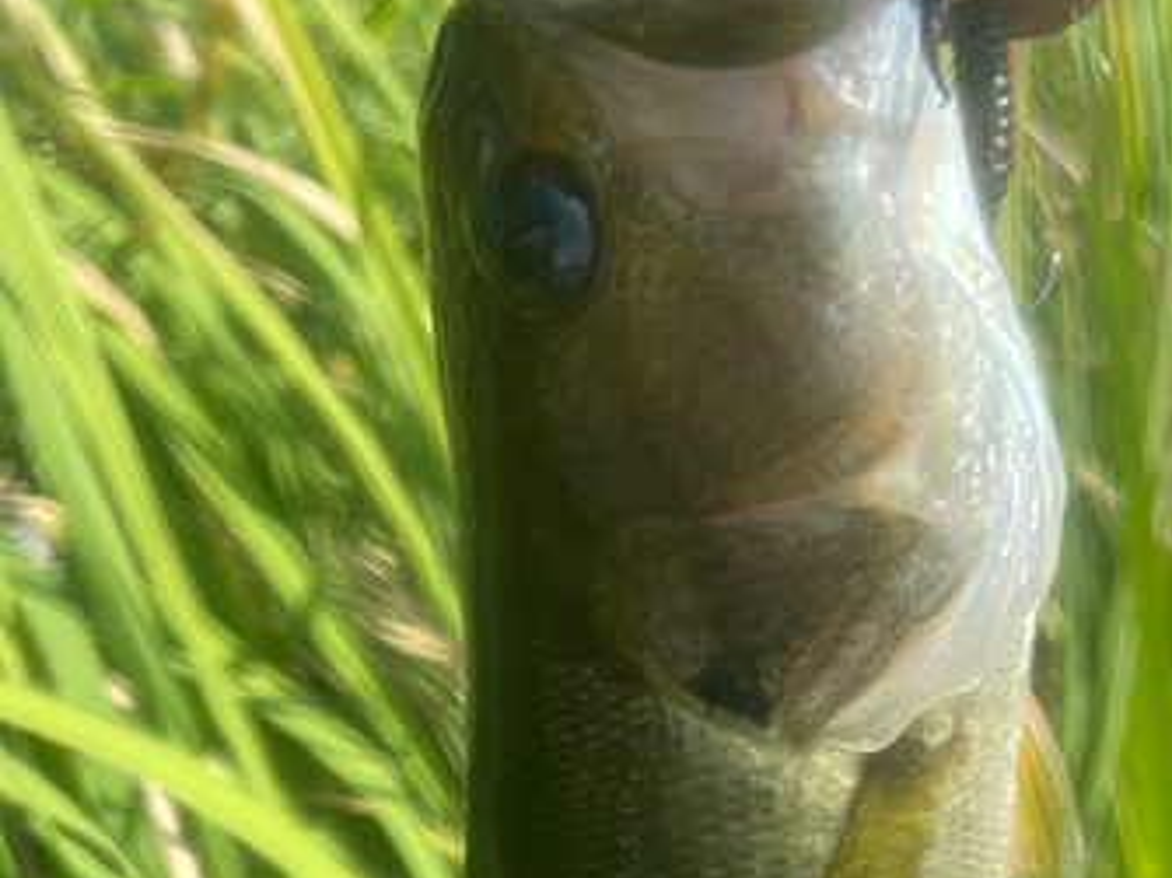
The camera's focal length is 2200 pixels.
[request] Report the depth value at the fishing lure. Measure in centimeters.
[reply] 26cm
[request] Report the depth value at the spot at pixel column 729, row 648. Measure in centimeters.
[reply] 25cm
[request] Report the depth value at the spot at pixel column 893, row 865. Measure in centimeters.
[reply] 27cm
